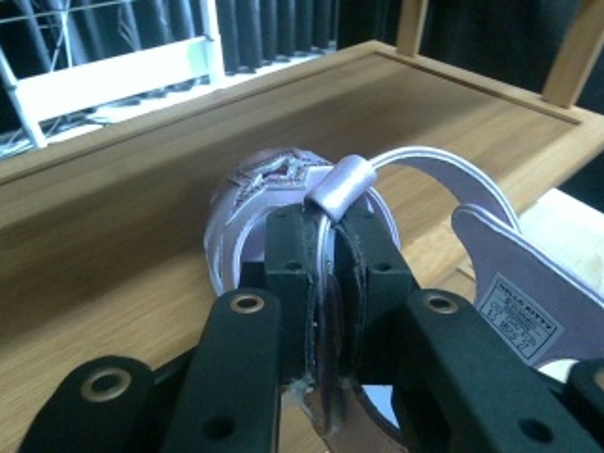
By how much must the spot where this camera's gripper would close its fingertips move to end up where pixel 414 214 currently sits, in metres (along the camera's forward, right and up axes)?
(0.110, 0.056, 0.014)

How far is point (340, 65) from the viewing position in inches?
14.68

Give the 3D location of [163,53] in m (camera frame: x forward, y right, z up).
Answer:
(1.631, -0.564, 0.701)

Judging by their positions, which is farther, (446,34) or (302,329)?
(446,34)

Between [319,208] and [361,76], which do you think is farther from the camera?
[361,76]

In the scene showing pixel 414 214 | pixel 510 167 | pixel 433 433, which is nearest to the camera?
pixel 433 433

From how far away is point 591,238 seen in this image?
0.48 m

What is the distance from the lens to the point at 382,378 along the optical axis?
0.08 meters

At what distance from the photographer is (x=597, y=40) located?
273mm

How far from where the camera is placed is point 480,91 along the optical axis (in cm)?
33.4

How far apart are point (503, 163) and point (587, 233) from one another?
31.5cm

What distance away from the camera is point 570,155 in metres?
0.26

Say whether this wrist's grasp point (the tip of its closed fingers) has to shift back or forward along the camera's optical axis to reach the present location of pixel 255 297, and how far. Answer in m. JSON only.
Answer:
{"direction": "back", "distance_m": 0.039}

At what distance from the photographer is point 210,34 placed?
164.4cm

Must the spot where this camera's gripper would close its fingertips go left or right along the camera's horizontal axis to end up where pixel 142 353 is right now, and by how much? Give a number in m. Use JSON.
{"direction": "left", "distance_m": 0.065}

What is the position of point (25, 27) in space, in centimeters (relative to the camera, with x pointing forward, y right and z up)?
(158.5, -111.6, 80.4)

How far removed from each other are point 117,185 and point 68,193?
0.03 m

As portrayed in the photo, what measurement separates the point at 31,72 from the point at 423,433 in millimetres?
2112

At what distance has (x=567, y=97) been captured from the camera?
29.9cm

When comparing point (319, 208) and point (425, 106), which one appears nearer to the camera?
point (319, 208)

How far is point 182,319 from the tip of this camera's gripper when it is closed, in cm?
8.1

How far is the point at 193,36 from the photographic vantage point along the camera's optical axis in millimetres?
1978

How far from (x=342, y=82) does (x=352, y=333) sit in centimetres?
29.9

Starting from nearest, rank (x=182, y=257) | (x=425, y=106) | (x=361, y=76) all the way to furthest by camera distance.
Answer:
(x=182, y=257) < (x=425, y=106) < (x=361, y=76)

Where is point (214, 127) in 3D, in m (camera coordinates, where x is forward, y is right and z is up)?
(0.288, -0.063, 0.070)

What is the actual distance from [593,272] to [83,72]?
1.66m

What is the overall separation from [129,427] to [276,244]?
4.8 centimetres
